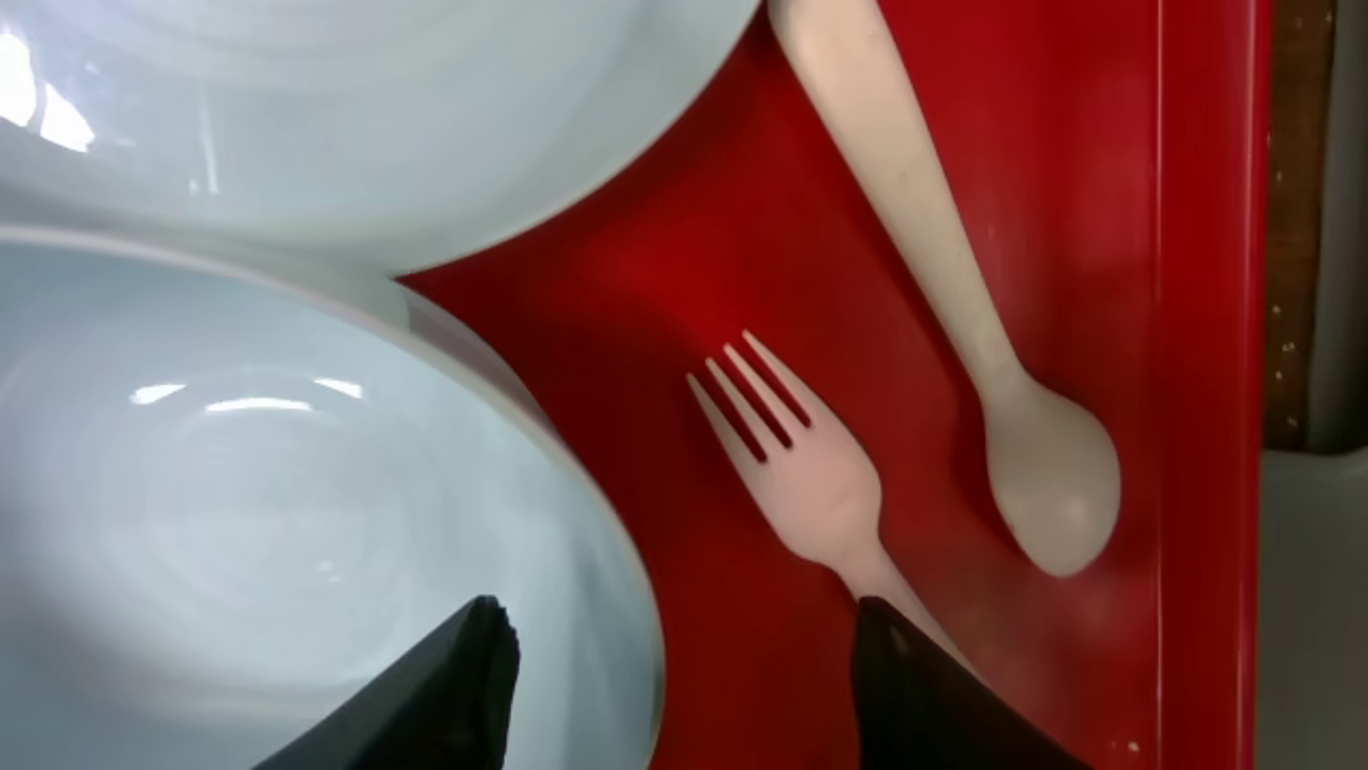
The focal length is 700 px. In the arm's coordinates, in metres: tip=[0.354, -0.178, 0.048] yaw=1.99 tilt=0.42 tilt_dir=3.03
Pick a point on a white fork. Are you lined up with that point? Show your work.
White fork: at (815, 488)
Where the gripper would land: (624, 520)
Error right in the image ≈ 0.041 m
Error up in the image ≈ 0.007 m
Image right, in the arm's axes = (cos(yaw), sin(yaw)) = (cos(1.99), sin(1.99)) = (-0.407, 0.913)
Image up, in the arm's axes = (-sin(yaw), cos(yaw)) = (-0.913, -0.407)
Move = error right * image right + error up * image up = 0.041 * (-0.407, 0.913) + 0.007 * (-0.913, -0.407) = (-0.023, 0.035) m
Target = tip + move = (0.354, -0.178) + (-0.023, 0.035) = (0.331, -0.143) m
Length of the move = sqrt((-0.023)^2 + 0.035^2) = 0.042 m
Lined up (within 0.02 m)? 0.042 >= 0.02, so no
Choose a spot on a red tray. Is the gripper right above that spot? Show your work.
Red tray: at (1095, 99)
Where the gripper would land: (624, 520)
Error right in the image ≈ 0.110 m
Error up in the image ≈ 0.094 m
Image right, in the arm's axes = (cos(yaw), sin(yaw)) = (cos(1.99), sin(1.99)) = (-0.407, 0.913)
Image up, in the arm's axes = (-sin(yaw), cos(yaw)) = (-0.913, -0.407)
Move = error right * image right + error up * image up = 0.110 * (-0.407, 0.913) + 0.094 * (-0.913, -0.407) = (-0.131, 0.062) m
Target = tip + move = (0.354, -0.178) + (-0.131, 0.062) = (0.223, -0.116) m
Length of the move = sqrt((-0.131)^2 + 0.062^2) = 0.145 m
Lined up (within 0.02 m)? 0.145 >= 0.02, so no
